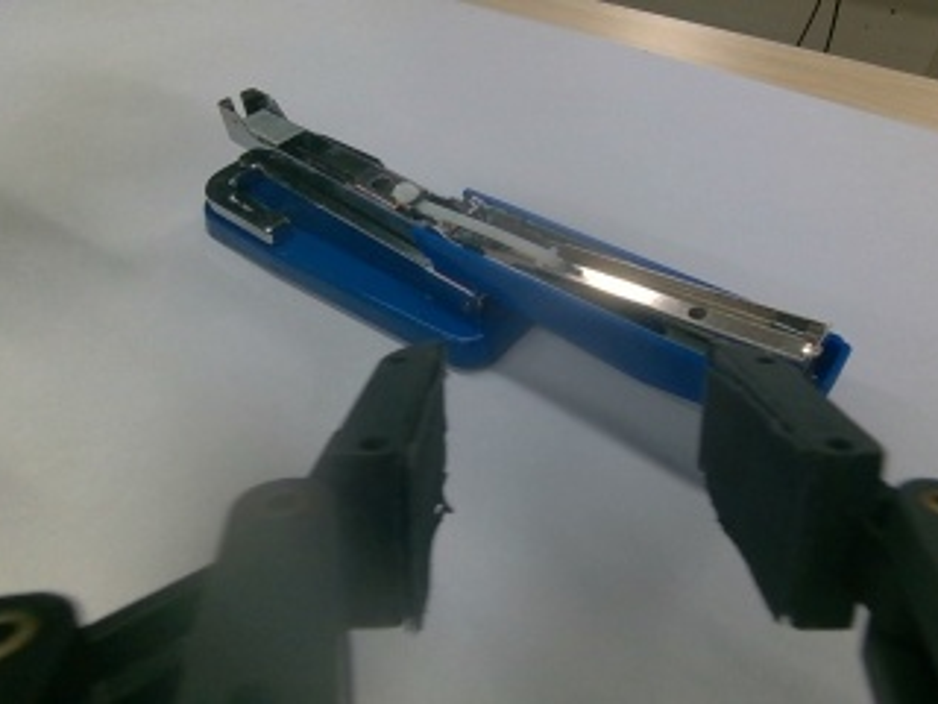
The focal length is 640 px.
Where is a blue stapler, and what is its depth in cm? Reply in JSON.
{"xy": [455, 271], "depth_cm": 17.9}
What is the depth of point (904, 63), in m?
1.199
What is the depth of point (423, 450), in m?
0.078
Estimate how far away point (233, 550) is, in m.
0.063
